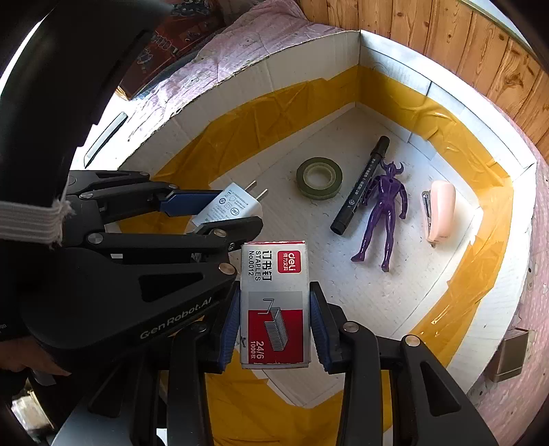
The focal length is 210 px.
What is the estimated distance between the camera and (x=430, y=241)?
171mm

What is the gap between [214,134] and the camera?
15.3cm

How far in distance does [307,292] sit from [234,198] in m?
0.08

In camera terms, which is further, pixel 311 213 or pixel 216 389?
pixel 311 213

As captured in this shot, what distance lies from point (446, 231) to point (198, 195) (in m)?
0.22

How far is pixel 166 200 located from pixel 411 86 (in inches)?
9.80

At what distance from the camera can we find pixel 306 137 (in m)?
0.23

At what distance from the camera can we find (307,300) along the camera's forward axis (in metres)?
0.11

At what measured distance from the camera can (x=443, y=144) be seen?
16.3 cm

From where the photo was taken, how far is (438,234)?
154 mm

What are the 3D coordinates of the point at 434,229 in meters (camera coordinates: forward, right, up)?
(0.157, 0.151, 0.004)

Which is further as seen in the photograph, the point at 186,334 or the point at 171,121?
the point at 171,121

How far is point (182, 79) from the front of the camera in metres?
0.36

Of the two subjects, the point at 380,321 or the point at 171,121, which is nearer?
the point at 171,121

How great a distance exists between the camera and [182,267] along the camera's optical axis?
0.07 metres

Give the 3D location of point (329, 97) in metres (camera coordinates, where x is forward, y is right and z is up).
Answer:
(0.200, 0.064, 0.155)

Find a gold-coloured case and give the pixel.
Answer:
[508,353]

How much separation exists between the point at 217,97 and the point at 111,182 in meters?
0.09
